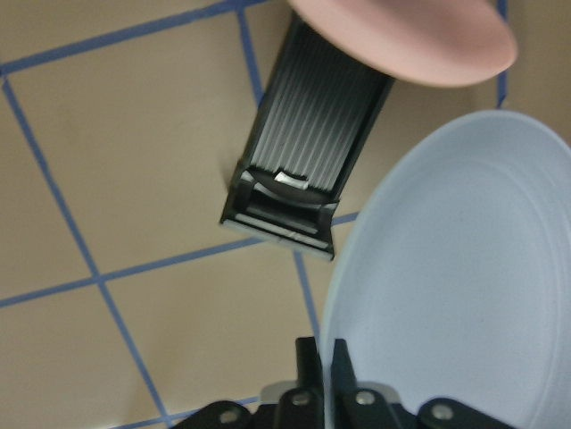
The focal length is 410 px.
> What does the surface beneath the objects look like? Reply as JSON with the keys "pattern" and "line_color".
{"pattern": "square tiles", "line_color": "blue"}
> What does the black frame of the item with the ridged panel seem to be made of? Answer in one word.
Plastic
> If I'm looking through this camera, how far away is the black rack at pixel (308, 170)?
16.4 inches, roughly.
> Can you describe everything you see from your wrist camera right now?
A large pale plate or shallow dish is on the right, with its near edge between the dark fingers of my gripper. A pink dish-like object is at the top, partly over a black item with a ridged grey panel. They are above a beige surface with a grid of lines.
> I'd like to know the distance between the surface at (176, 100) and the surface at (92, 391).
Approximately 16.2 inches.
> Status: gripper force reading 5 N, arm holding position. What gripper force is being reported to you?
The reported gripper force is 5 N.
